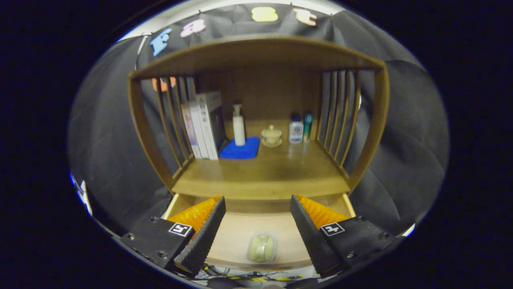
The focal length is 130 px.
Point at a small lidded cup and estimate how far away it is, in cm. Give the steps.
Position in the image: (272, 136)
Edge pixels: (261, 136), (281, 136)
Span in the image = 281 - 261 = 20 px
True span ~ 7.9 cm
Depth = focal length * true span / span in the image = 130 * 7.9 / 20 = 51.4 cm
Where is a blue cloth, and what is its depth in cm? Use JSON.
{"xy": [240, 149], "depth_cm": 46.8}
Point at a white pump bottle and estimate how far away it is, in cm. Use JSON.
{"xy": [239, 126], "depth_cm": 49.6}
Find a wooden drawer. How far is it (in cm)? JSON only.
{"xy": [240, 230], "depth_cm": 29.6}
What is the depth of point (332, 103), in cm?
39.2
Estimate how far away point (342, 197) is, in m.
0.277
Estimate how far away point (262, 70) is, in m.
0.418
